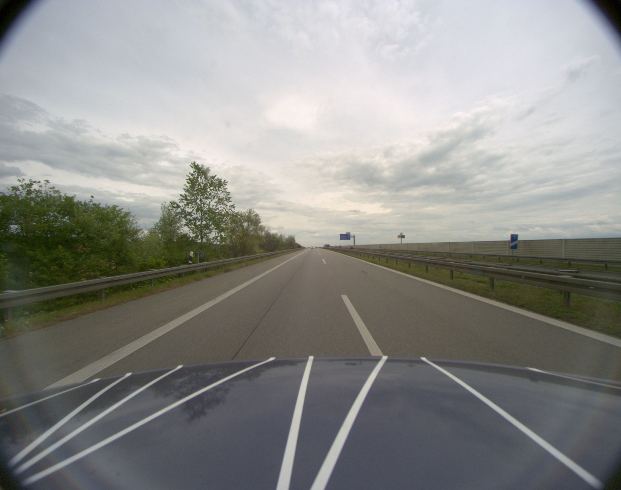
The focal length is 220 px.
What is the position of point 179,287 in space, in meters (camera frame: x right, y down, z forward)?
(-5.41, 1.65, 8.92)

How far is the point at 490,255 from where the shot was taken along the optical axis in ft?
74.8

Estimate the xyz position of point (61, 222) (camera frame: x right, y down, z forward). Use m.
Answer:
(-9.79, -0.99, 8.55)

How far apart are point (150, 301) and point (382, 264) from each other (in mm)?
13414

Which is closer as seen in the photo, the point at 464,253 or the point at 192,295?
the point at 192,295

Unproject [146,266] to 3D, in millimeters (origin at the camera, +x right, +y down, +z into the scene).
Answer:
(-8421, 954, 11125)

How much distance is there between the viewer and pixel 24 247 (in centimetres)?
706

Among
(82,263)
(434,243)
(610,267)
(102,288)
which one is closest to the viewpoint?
(102,288)

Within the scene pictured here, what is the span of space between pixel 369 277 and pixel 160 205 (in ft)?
59.9

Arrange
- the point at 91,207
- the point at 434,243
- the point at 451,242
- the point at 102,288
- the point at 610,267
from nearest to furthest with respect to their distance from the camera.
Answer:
the point at 102,288 < the point at 91,207 < the point at 610,267 < the point at 451,242 < the point at 434,243

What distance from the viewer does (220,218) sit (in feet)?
61.3

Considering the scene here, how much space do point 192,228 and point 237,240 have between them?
31.5 feet

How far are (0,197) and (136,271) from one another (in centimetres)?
595

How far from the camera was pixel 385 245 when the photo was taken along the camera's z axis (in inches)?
2490

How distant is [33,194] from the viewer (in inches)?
331

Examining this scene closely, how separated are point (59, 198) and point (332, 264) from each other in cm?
1525

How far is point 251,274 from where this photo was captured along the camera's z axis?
1331 centimetres

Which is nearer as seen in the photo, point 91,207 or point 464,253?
point 91,207

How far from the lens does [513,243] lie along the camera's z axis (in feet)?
70.3

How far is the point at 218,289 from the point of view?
340 inches

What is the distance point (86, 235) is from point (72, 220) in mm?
1711

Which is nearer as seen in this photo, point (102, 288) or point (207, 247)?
point (102, 288)

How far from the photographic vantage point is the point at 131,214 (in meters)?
13.6
